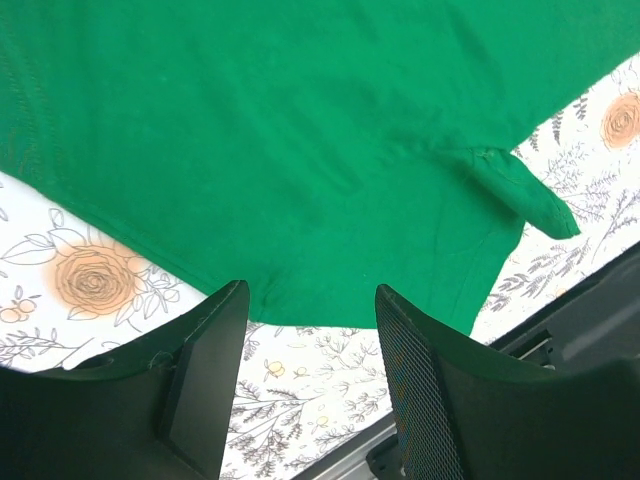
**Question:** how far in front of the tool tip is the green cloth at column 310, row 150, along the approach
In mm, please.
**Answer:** Estimated 100 millimeters.

